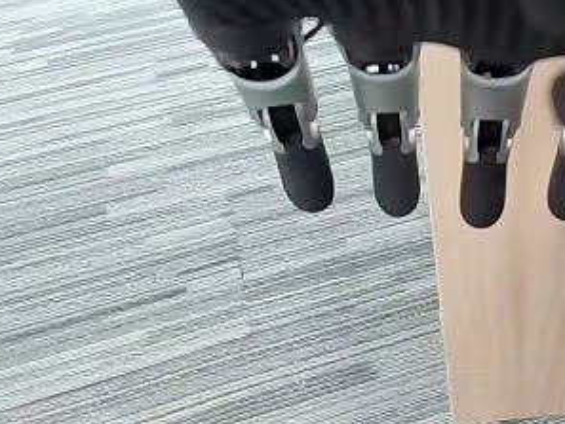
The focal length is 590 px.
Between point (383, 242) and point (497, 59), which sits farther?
point (383, 242)

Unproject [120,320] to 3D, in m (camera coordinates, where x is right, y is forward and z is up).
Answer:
(-0.161, 0.644, -0.113)

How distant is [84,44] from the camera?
3.946 ft

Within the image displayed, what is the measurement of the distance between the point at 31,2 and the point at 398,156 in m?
1.38

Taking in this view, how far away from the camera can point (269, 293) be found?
24.67 inches

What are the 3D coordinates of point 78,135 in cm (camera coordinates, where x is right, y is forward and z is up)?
(-27.7, 96.6, 9.7)

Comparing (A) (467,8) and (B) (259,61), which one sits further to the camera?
(B) (259,61)

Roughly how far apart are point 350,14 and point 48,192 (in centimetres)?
83.7

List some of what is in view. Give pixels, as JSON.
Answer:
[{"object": "wooden panel", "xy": [543, 305]}]

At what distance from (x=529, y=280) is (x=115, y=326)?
449 mm

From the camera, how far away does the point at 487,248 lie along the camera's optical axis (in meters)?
0.31

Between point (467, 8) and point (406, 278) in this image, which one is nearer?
point (467, 8)

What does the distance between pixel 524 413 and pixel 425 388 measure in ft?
0.35

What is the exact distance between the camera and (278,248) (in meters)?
0.68

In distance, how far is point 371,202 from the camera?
71.3 cm

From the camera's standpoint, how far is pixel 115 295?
678mm

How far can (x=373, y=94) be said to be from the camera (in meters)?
0.14

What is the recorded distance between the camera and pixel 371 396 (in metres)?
0.49
